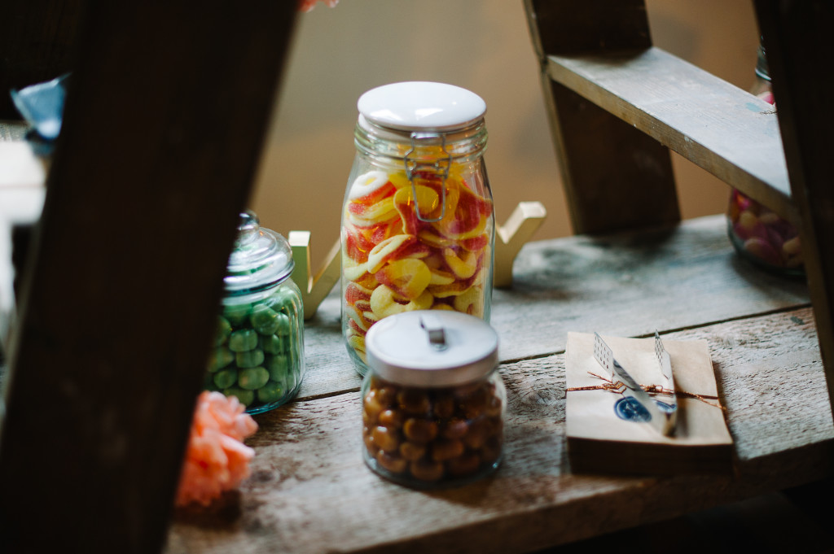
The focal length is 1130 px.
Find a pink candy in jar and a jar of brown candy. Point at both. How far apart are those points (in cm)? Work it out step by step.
Pink candy in jar: pixel (759, 219), depth ≈ 108.9 cm
Jar of brown candy: pixel (432, 400), depth ≈ 77.8 cm
Gap across the image ≈ 35.0 cm
Depth gap = 108.9 - 77.8 = 31.1 cm
Distance = sqrt(gap across the image^2 + depth gap^2) = sqrt(35.0^2 + 31.1^2) = 46.8 cm
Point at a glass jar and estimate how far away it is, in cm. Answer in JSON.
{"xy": [416, 209], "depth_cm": 85.5}
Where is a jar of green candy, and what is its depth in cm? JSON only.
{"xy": [258, 321], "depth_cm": 85.0}
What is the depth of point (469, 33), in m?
1.416
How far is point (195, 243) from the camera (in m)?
0.650
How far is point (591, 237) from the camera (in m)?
1.210
